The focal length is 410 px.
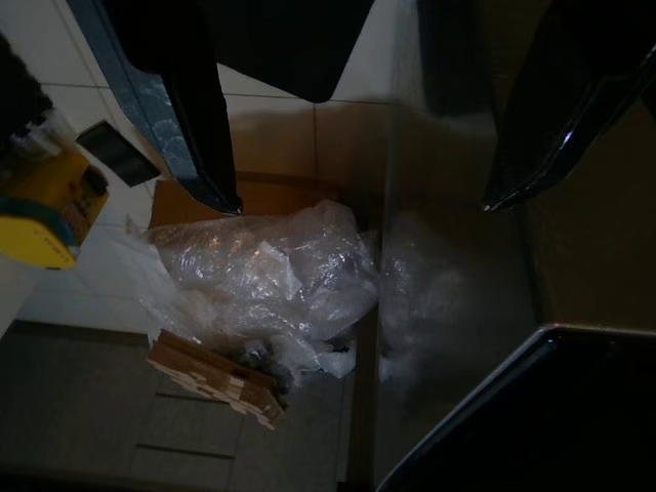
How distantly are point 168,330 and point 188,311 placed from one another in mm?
112

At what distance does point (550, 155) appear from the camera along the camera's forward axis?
0.272 ft

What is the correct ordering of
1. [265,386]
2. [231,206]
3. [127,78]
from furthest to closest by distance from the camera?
[265,386]
[231,206]
[127,78]

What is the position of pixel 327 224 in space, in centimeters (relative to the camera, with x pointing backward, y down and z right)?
(-93.7, -6.4, 0.5)

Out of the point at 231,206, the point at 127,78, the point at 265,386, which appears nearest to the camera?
the point at 127,78

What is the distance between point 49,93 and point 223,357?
850mm

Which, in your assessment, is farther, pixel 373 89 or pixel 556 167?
pixel 373 89

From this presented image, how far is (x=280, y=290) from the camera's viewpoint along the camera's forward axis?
3.224 ft

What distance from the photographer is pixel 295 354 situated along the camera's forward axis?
1.023 meters

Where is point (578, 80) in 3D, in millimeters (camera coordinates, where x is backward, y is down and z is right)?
(-69, -30, 44)

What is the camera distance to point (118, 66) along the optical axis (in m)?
0.065

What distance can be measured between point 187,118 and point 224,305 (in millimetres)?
955

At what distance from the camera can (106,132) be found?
3.814 feet

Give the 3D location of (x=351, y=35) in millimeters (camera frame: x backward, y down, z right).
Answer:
(-867, -470, 56)

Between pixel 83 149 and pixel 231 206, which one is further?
pixel 83 149

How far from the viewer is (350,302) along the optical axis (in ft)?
3.227

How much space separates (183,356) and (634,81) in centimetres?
99.6

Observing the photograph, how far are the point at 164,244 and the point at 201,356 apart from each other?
0.930 ft

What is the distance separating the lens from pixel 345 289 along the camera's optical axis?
97.4 centimetres

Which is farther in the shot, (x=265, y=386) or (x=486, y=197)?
(x=265, y=386)

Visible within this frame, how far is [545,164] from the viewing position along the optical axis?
0.280 feet

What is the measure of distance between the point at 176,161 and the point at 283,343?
956mm

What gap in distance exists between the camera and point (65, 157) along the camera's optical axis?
116.3cm
